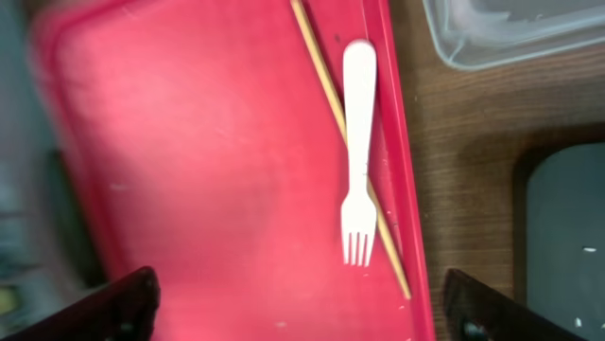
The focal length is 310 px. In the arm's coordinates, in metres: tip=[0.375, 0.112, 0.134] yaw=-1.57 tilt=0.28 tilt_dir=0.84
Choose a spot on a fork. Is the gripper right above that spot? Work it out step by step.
Fork: pixel (357, 151)
Spot straight below the gripper: (340, 169)
Gap right in the image ≈ 0.012 m
Gap up in the image ≈ 0.017 m
Image right, in the arm's axes = (cos(yaw), sin(yaw)) = (cos(-1.57), sin(-1.57)) = (0.001, -1.000)
Image up, in the arm's axes = (-sin(yaw), cos(yaw)) = (1.000, 0.001)
Move = gap right × image right + gap up × image up = 0.012 × (0.001, -1.000) + 0.017 × (1.000, 0.001) = (0.017, -0.012) m
Goal = tip + move = (0.375, 0.112) + (0.017, -0.012) = (0.392, 0.100) m
Distance to move = √(0.017² + (-0.012)²) = 0.021 m
Lined up (within 0.02 m)? 0.021 ≥ 0.02, so no
